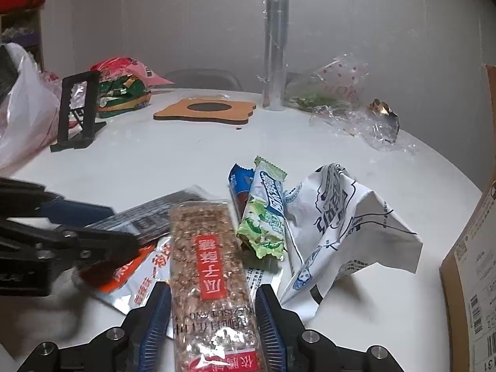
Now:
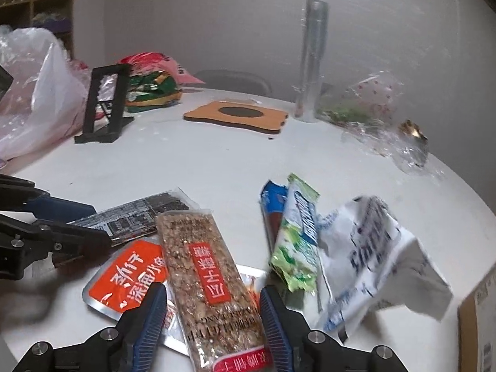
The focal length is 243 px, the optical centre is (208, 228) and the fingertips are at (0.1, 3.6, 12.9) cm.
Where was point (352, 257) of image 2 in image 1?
[318, 223]
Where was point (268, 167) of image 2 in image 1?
[238, 156]
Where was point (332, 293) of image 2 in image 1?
[303, 258]
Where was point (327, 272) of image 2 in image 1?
[297, 241]
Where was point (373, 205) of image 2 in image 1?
[331, 171]
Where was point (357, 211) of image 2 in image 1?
[319, 181]
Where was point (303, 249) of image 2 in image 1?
[269, 220]
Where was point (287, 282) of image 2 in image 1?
[255, 250]
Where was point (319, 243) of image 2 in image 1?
[286, 215]
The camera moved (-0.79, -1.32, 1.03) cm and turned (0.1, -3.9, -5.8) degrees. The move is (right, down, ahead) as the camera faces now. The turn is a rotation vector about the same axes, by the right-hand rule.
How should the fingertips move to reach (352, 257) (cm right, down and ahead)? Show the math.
In image 1: (318, 223)
Lens distortion: too large to triangulate
Depth by eye ≈ 12.7 cm
Right of the camera ≈ 8.7 cm
Down from the camera ≈ 1.8 cm
From the fingertips = (right, down, depth) − fingertips = (8.7, 1.8, 12.7) − (0.1, 3.6, 12.9) = (8.6, -1.8, -0.2) cm
Between the fingers? no
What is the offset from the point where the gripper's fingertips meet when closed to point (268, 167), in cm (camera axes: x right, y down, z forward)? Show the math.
In image 1: (238, 156)
Lens distortion: small
Without the rotation = (238, 156) rotated by (-0.1, 3.9, 5.8) degrees = (262, 160)
Parallax in y = 160 − 167 = -7 px, too small to triangulate
Depth by eye ≈ 27.9 cm
Right of the camera ≈ 7.2 cm
Down from the camera ≈ -7.3 cm
From the fingertips = (right, down, depth) − fingertips = (7.2, -7.3, 27.9) − (0.1, 3.6, 12.9) = (7.1, -10.9, 15.0) cm
Between the fingers? no
